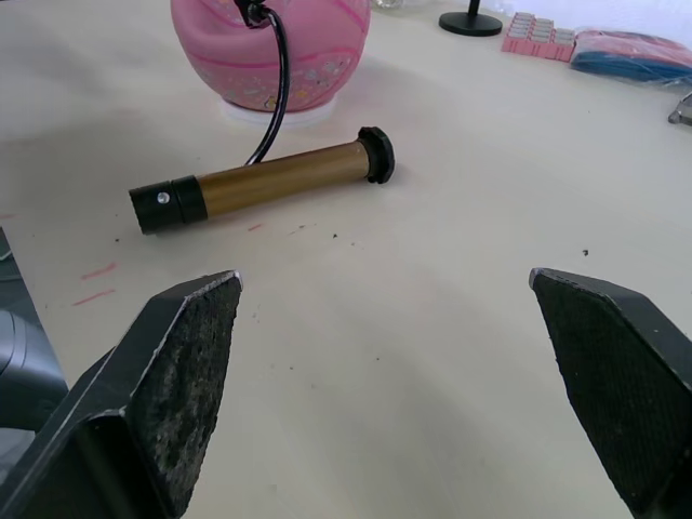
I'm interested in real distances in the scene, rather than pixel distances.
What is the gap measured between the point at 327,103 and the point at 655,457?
38.4cm

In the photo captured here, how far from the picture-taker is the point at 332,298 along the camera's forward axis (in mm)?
244

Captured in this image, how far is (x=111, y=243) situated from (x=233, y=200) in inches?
3.35

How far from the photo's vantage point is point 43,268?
25.8 cm

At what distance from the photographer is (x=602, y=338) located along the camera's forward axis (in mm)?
75

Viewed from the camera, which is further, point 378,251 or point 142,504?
point 378,251

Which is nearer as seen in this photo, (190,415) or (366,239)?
(190,415)

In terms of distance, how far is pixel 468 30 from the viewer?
61.5cm

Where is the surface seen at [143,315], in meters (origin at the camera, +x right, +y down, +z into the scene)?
(-0.033, 0.010, 0.070)

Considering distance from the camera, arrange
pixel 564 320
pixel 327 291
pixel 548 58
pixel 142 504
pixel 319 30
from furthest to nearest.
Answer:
pixel 548 58, pixel 319 30, pixel 327 291, pixel 564 320, pixel 142 504

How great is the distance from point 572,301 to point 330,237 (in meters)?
0.21

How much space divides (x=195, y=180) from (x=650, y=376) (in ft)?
0.83

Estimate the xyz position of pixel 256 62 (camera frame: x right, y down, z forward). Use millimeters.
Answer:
(-67, -147, 320)

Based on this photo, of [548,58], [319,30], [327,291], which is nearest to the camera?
[327,291]

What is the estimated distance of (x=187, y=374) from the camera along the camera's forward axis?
0.231 feet

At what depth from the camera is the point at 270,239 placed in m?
0.28

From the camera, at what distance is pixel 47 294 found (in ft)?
0.80

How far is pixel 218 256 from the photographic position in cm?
26.9

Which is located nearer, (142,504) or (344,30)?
(142,504)

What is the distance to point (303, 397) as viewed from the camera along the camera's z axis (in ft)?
0.65

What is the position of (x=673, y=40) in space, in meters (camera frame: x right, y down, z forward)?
(0.446, -0.295, 0.573)

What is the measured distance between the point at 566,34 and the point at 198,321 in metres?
0.70
